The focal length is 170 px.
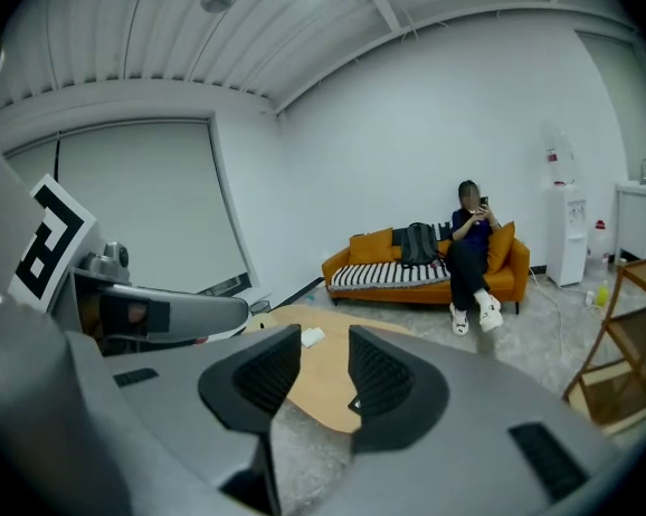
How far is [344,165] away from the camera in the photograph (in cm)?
178.7

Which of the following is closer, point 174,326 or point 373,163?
point 174,326

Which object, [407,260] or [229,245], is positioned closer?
[407,260]

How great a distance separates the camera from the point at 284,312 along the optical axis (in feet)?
3.590

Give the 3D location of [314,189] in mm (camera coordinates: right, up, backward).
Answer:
(-112, 918, -2128)

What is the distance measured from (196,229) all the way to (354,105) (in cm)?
217.9

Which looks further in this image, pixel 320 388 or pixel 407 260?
pixel 407 260

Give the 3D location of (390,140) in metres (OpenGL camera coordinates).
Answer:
(0.694, 1.189, -1.408)

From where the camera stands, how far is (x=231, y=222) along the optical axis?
68.29 inches

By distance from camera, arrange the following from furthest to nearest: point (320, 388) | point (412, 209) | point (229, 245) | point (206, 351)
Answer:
point (229, 245) > point (412, 209) > point (320, 388) > point (206, 351)

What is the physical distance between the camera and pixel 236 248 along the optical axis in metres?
1.763

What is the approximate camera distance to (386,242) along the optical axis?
165.7 cm

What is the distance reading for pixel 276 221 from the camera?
6.569 ft

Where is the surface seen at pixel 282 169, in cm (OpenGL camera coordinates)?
(-55.8, 120.6, -206.9)

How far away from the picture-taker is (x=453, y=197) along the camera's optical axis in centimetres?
128.1

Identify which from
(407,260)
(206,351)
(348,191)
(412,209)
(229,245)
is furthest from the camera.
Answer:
(348,191)

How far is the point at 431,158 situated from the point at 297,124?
1777mm

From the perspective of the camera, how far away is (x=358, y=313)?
1.606 meters

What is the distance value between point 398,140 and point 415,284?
4.550 feet

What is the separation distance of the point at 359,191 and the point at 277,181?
1059 mm

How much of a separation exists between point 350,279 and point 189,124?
8.122ft

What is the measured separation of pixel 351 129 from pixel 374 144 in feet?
1.150

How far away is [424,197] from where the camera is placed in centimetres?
144.0
